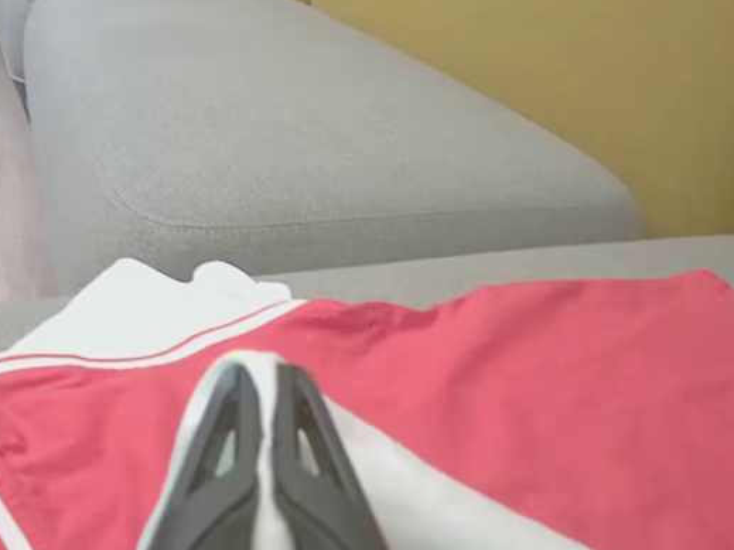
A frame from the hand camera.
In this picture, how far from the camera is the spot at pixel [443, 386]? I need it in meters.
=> 0.303m
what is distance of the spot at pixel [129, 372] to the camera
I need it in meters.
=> 0.275m
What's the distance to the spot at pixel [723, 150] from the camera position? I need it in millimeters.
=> 757mm
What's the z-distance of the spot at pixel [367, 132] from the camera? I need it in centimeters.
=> 68.8cm
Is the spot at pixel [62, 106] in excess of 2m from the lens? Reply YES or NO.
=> NO
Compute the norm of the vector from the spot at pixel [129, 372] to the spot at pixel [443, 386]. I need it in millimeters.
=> 134mm
